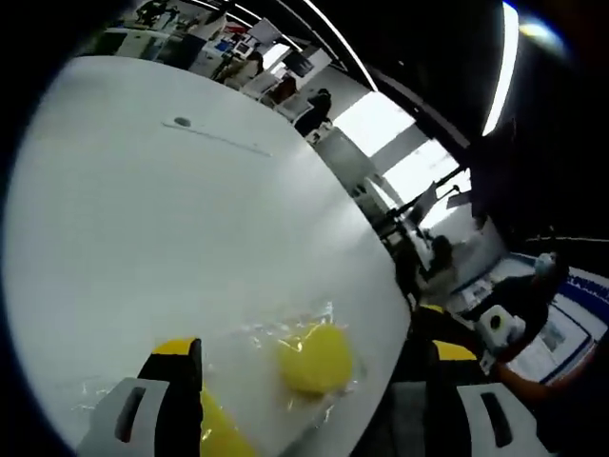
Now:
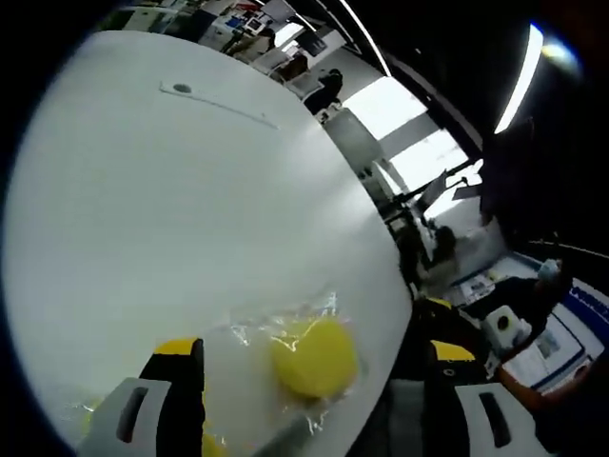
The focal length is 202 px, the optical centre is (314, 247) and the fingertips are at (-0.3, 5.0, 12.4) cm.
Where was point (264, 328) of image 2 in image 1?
[272, 333]
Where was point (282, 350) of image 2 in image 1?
[286, 352]
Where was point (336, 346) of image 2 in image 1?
[335, 347]
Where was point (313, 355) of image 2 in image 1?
[315, 356]
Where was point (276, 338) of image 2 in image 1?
[282, 341]
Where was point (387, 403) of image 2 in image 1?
[391, 406]
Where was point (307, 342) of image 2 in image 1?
[310, 344]
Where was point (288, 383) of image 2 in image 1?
[293, 381]
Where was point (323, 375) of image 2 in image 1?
[325, 374]
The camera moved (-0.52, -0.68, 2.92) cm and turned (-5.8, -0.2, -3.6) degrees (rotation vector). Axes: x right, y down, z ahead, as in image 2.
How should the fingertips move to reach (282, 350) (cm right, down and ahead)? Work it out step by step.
Match in image 1: (286, 352)
Lens distortion: small
Without the rotation = (286, 352) rotated by (5.8, 0.2, 3.6) degrees = (282, 325)
Shift in y = 325 − 350 = -25 px
Pixels from centre = 325 − 247 = 78 px
Depth = (focal length × move down − pixels from centre × move ahead) ÷ shift = (202 × (-0.68) − 78 × 2.92) ÷ (-25) = (-137.36 − 227.76) ÷ (-25) = -365.12 ÷ (-25) = 14.6 cm
Right of the camera ≈ -2.6 cm
Down from the camera ≈ 8.3 cm
Offset = (right, down, depth) − fingertips = (-2.6, 8.3, 14.6) − (-0.3, 5.0, 12.4) = (-2.3, 3.3, 2.2) cm
Between the fingers? no
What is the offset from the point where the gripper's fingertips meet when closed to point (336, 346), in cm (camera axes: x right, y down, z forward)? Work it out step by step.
Match in image 1: (335, 347)
Lens distortion: small
Without the rotation = (335, 347) rotated by (5.8, 0.2, 3.6) degrees = (329, 324)
Shift in y = 324 − 346 = -22 px
Pixels from centre = 324 − 247 = 77 px
Depth = (focal length × move down − pixels from centre × move ahead) ÷ shift = (202 × (-0.68) − 77 × 2.92) ÷ (-22) = (-137.36 − 224.84) ÷ (-22) = -362.2 ÷ (-22) = 16.5 cm
Right of the camera ≈ 1.9 cm
Down from the camera ≈ 8.8 cm
Offset = (right, down, depth) − fingertips = (1.9, 8.8, 16.5) − (-0.3, 5.0, 12.4) = (2.2, 3.8, 4.1) cm
Between the fingers? no
